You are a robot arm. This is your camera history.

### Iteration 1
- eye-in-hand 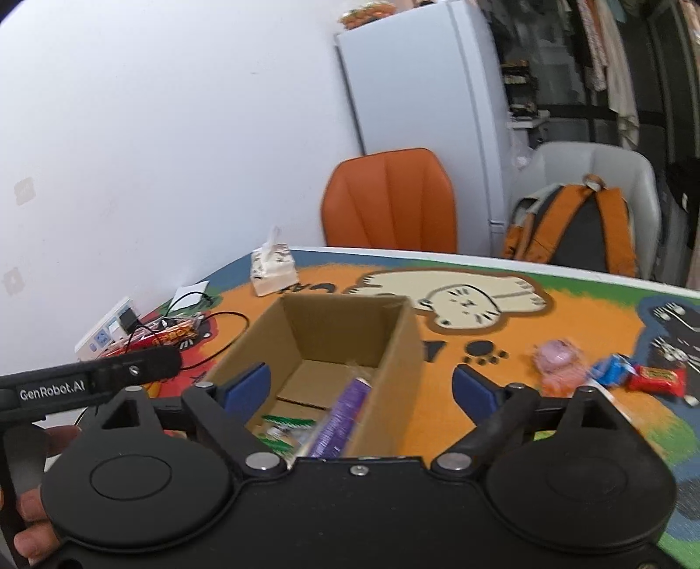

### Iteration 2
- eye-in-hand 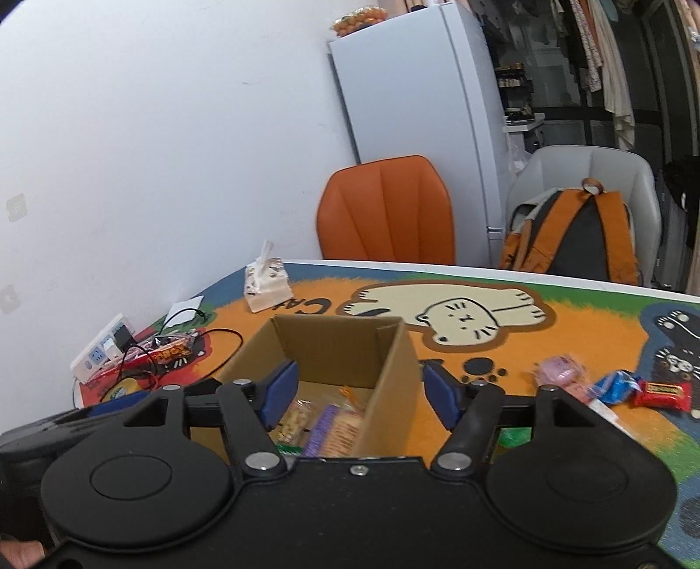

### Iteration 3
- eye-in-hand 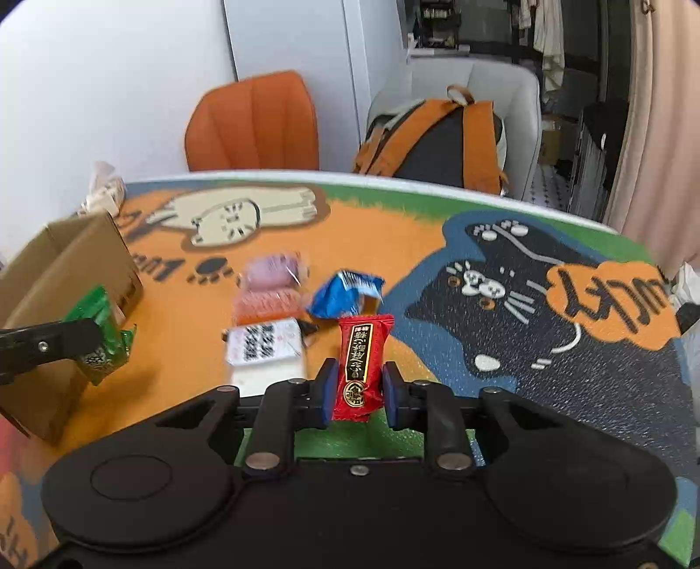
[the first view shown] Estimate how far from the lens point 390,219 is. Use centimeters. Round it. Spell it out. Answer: one hundred seventeen centimetres
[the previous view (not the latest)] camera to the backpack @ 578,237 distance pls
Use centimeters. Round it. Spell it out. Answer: sixty-three centimetres
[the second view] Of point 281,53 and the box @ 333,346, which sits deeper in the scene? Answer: point 281,53
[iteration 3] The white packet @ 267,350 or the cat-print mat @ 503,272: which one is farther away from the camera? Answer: the cat-print mat
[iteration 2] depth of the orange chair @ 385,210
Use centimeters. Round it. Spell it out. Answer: one hundred fifteen centimetres
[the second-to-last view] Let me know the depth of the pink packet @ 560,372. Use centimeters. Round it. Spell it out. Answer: twenty-eight centimetres
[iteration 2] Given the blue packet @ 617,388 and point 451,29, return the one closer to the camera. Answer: the blue packet @ 617,388
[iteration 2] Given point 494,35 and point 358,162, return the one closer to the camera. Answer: point 358,162
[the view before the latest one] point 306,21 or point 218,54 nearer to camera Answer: point 218,54
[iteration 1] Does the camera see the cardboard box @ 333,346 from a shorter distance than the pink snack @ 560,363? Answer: no
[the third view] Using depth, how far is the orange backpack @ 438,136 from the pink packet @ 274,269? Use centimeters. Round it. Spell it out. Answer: fifty-three centimetres
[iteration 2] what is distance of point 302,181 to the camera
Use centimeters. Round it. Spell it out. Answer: one hundred eight centimetres
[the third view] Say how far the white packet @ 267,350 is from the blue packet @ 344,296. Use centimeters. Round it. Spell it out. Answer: seven centimetres
